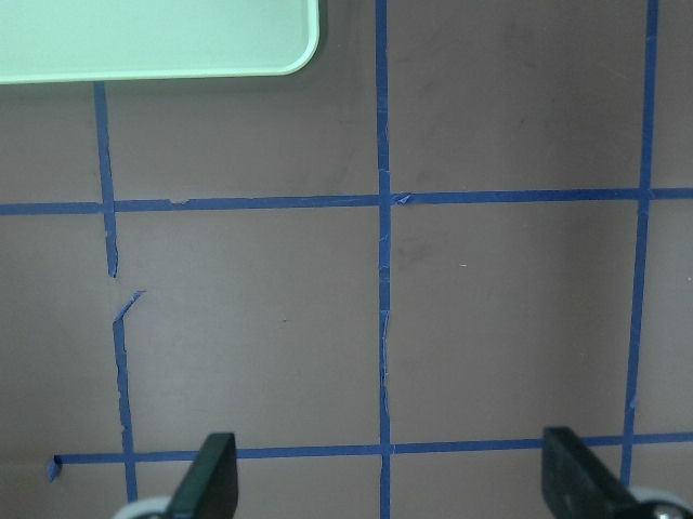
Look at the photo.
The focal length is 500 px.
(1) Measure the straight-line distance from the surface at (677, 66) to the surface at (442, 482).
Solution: 17.6 inches
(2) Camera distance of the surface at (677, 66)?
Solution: 17.4 inches
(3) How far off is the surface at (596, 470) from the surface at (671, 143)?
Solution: 17.3 inches
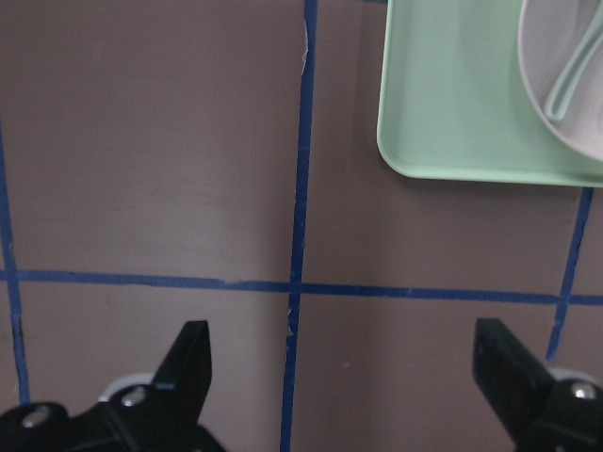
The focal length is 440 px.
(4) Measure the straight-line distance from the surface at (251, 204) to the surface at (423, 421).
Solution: 10.2 inches
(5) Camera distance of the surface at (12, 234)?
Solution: 14.0 inches
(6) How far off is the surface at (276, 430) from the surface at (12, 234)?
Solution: 11.2 inches
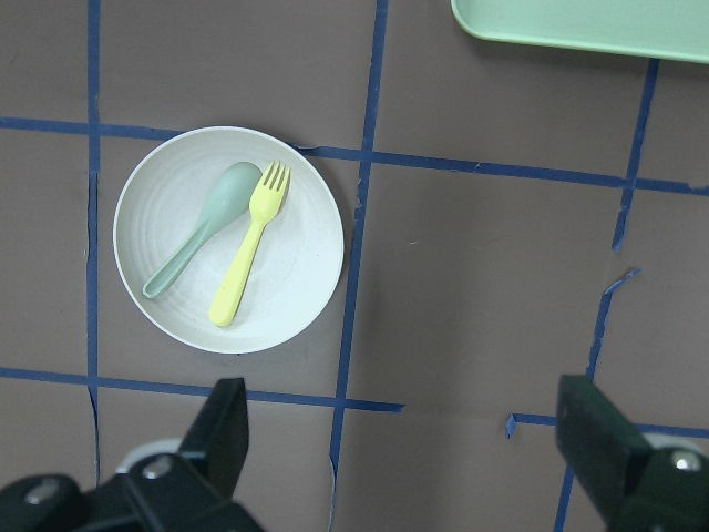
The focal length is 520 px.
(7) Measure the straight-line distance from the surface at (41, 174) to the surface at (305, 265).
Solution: 9.6 inches
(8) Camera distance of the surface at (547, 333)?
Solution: 19.3 inches
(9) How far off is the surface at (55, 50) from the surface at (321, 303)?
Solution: 12.2 inches
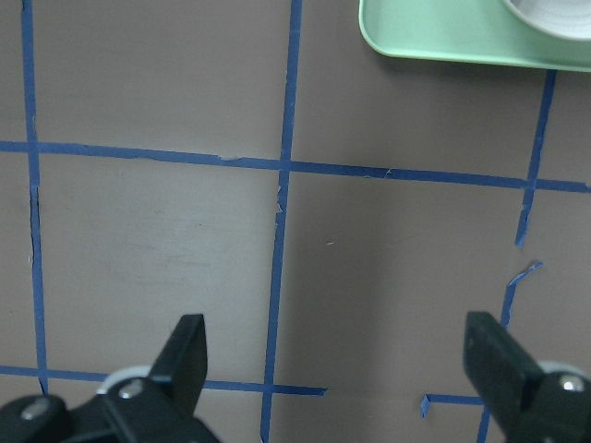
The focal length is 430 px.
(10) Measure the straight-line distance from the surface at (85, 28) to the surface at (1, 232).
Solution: 8.3 inches
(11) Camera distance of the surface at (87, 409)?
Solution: 4.0 inches
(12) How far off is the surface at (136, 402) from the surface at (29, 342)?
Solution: 17.1 inches
